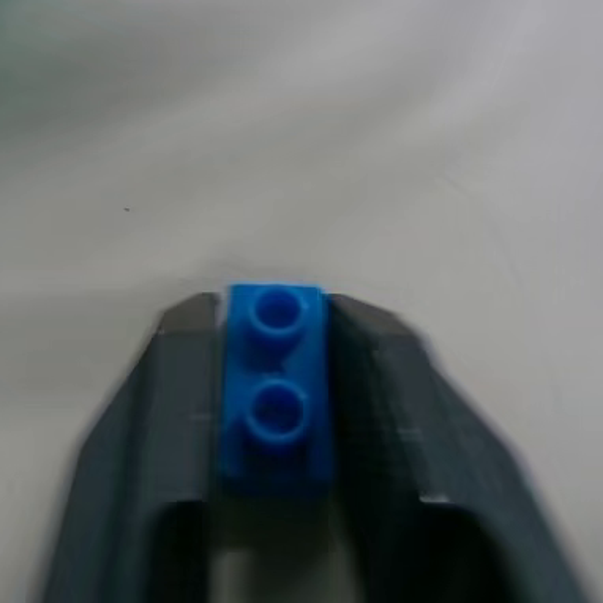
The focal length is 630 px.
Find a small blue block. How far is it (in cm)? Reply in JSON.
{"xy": [275, 452], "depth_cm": 8.1}
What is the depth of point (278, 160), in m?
0.13
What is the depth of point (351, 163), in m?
0.13
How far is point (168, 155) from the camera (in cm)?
13.6
